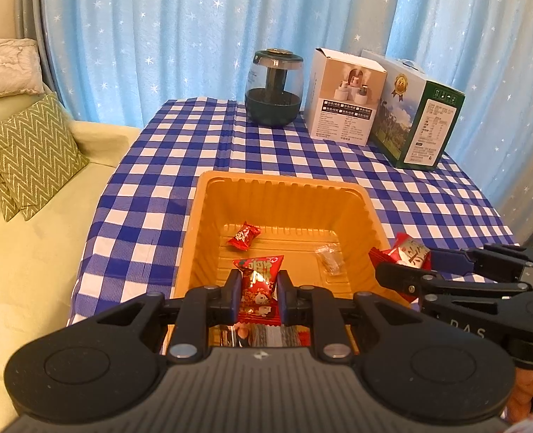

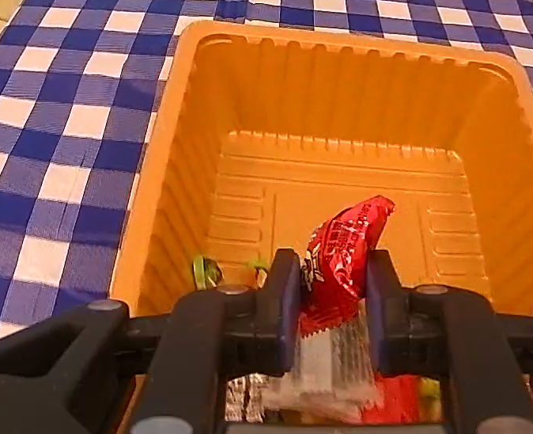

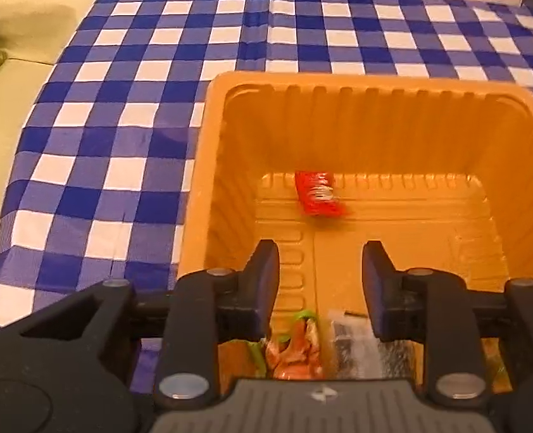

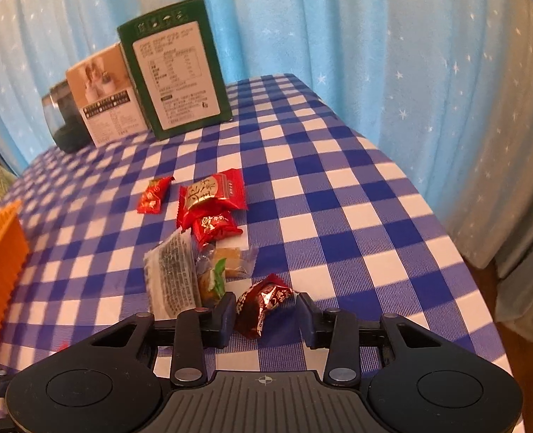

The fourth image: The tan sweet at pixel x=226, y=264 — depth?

The tan sweet at pixel x=226, y=264 sits about 18.7 centimetres away.

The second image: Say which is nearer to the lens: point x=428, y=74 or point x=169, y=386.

It looks like point x=169, y=386 is nearer.

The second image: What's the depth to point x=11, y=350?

Estimated at 8.3 centimetres.

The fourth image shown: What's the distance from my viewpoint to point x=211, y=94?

About 35.1 centimetres.

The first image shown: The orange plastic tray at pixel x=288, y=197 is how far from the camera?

The camera is 32.2 centimetres from the orange plastic tray at pixel x=288, y=197.

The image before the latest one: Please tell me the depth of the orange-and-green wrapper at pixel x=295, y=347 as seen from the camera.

I'd say 22.7 centimetres.

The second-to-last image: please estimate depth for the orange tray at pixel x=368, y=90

Its depth is about 27.2 centimetres.

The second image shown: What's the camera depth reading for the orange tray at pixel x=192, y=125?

That's 30.8 centimetres.

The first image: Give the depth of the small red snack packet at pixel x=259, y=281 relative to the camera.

Estimated at 14.6 centimetres.

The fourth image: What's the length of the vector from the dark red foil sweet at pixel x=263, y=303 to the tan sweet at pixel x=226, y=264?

4.5 centimetres or so.

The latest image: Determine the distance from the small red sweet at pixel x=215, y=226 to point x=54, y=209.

30.0 centimetres

